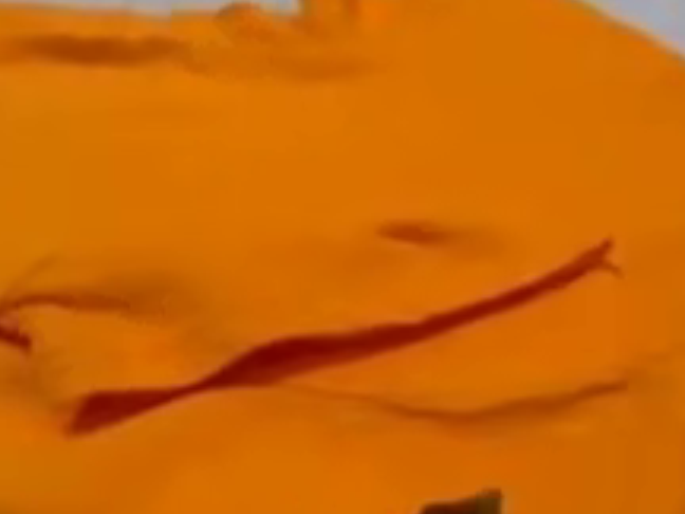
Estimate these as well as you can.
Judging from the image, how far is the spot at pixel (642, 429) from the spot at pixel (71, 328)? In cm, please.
16.0 cm
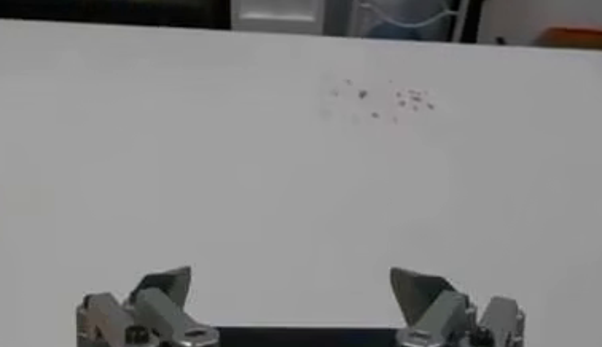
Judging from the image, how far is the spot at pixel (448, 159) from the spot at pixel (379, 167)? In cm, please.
6.6 cm
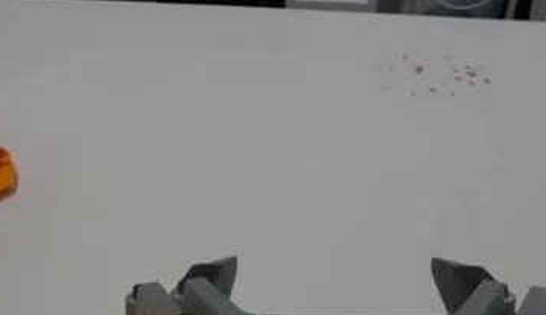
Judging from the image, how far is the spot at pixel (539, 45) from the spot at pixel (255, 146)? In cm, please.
37.2 cm
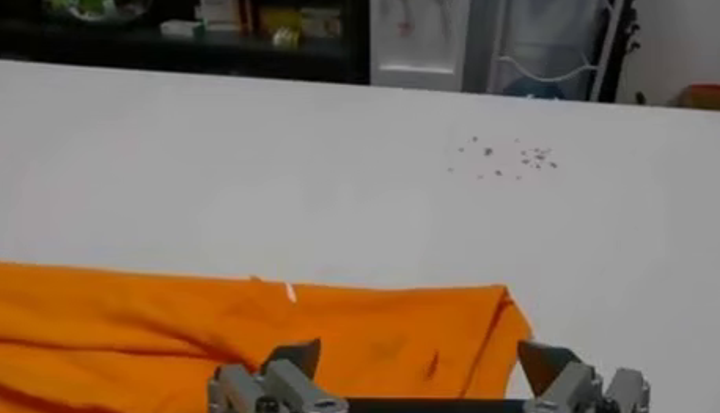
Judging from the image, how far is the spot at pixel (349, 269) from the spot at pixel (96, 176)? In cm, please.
28.9 cm
